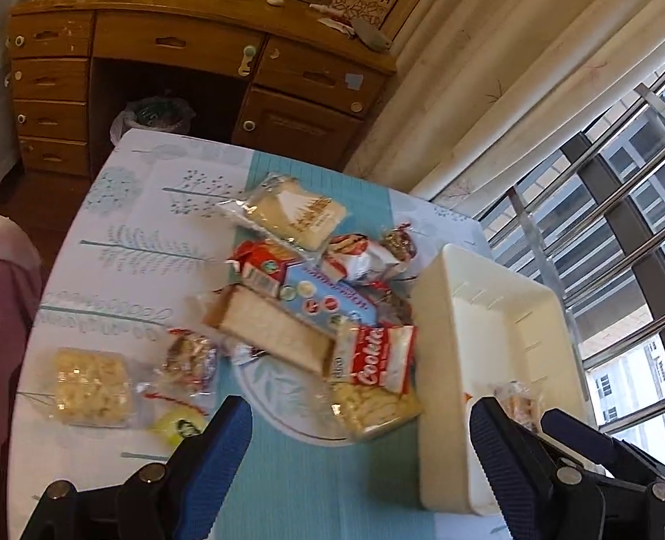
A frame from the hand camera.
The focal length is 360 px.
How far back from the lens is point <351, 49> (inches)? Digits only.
31.5
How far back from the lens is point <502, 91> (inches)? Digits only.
17.6
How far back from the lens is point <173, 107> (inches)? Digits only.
45.1
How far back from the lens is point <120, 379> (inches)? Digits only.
9.9
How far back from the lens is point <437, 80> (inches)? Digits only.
23.7
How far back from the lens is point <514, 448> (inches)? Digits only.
3.1
